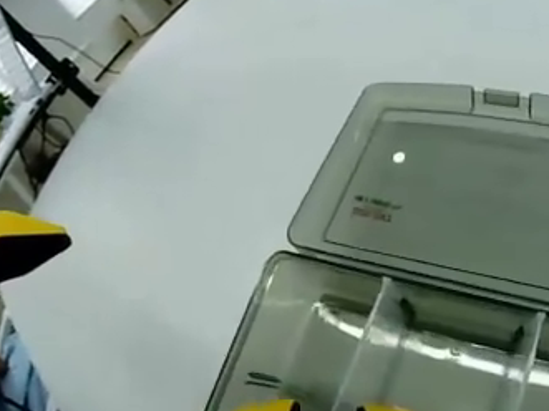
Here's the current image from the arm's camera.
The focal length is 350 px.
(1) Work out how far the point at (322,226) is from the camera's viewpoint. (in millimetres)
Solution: around 159 mm
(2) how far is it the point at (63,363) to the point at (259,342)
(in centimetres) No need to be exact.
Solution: around 26 cm
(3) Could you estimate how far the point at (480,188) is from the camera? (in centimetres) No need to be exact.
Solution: around 14 cm
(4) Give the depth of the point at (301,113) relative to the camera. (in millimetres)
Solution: around 266 mm
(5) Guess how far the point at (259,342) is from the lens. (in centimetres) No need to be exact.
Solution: around 14 cm
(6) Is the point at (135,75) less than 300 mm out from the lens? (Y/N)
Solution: N
